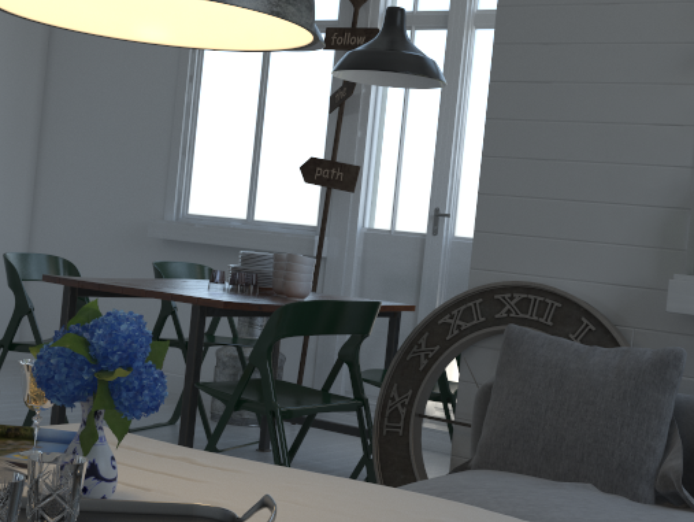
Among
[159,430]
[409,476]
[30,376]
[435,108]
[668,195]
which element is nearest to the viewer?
[30,376]

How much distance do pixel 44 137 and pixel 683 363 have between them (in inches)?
272

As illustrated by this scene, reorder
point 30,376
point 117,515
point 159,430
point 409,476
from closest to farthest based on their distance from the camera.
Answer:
point 117,515, point 30,376, point 409,476, point 159,430

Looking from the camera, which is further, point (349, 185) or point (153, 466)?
point (349, 185)

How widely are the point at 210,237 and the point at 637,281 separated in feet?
14.7

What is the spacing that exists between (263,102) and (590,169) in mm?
4297

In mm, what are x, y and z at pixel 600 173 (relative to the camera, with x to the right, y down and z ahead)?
(941, -326, 4493)

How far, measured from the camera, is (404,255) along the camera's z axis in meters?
7.76

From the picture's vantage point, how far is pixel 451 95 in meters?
7.55

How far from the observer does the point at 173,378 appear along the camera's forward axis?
28.6 feet

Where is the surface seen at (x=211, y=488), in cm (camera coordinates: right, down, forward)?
(-27, 45, 243)

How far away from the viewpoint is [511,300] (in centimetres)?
461

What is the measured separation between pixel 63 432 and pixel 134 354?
0.62m

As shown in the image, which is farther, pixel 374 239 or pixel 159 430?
pixel 374 239

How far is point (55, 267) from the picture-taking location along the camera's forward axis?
21.0 ft

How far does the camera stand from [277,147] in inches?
330

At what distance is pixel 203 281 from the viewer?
252 inches

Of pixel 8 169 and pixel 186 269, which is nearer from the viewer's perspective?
pixel 186 269

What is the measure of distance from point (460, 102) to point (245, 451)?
99.8 inches

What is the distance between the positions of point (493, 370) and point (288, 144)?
13.0ft

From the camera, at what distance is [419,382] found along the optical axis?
4761 mm

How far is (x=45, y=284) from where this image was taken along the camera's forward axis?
376 inches

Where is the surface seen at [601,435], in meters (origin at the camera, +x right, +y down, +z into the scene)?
(0.78, 0.54, 3.73)
